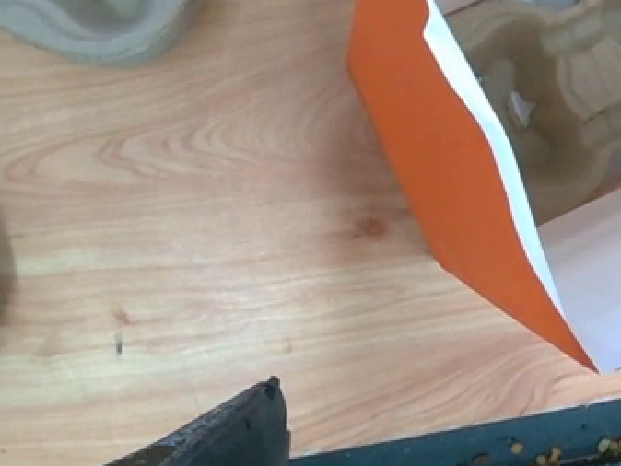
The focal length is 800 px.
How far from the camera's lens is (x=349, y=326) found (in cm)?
42.6

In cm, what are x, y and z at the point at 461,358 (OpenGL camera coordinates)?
(8.1, -6.8, -42.5)

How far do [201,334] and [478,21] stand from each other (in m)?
0.208

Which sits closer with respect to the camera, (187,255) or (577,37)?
(577,37)

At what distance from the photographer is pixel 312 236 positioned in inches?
16.69

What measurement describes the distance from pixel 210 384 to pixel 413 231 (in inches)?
5.16

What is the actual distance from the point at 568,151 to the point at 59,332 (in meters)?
0.267

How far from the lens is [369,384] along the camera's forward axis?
1.402ft

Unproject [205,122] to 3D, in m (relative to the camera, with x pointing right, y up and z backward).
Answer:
(-0.049, 0.054, -0.423)

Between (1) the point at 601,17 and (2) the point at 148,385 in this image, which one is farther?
(2) the point at 148,385

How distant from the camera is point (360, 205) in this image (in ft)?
1.385

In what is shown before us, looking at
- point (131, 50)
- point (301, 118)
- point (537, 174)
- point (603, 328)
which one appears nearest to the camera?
point (603, 328)

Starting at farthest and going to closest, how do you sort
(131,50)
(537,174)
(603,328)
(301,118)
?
(301,118) → (537,174) → (131,50) → (603,328)

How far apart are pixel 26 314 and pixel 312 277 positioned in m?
0.138

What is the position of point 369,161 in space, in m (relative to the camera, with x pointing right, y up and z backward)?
(0.031, 0.037, -0.421)

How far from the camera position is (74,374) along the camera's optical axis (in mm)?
432

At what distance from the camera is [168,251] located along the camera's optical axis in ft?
1.400

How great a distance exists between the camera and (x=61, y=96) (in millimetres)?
424

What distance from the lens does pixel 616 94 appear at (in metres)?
0.376

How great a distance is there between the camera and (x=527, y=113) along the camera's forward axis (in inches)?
15.31

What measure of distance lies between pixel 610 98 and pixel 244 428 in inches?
12.25

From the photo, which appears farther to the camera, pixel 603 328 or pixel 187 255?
pixel 187 255
